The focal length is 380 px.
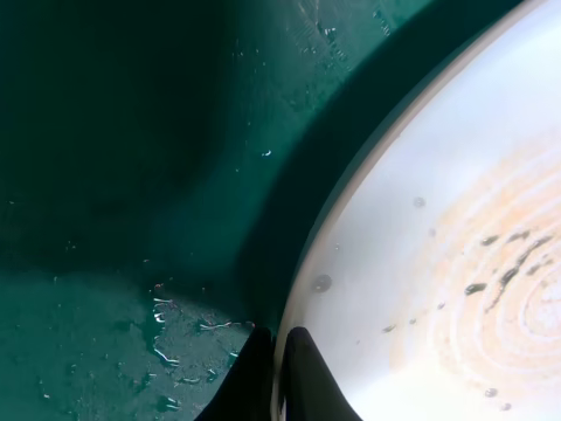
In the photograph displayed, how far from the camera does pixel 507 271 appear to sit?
0.331ft

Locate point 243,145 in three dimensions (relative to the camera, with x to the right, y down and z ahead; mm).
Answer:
(-8, -13, 79)

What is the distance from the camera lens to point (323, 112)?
77 mm

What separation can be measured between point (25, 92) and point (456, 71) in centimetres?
8.2

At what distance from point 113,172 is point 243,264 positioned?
3.5cm

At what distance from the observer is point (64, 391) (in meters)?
0.097

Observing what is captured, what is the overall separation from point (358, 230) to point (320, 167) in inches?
0.70

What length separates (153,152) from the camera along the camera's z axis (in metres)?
0.076

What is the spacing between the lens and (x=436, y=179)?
86 mm

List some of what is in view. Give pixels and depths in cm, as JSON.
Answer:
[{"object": "plate", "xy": [487, 234], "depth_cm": 9.5}, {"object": "wet tray", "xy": [43, 176], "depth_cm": 7.4}]

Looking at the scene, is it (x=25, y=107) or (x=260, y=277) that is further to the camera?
(x=260, y=277)

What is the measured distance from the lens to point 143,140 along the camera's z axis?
74 millimetres

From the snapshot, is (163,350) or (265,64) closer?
(265,64)

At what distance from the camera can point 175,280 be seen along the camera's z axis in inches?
3.50

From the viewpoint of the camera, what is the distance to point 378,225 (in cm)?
8.8

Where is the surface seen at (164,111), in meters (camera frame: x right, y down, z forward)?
(-0.022, -0.019, 0.073)

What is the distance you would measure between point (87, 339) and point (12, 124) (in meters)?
0.052
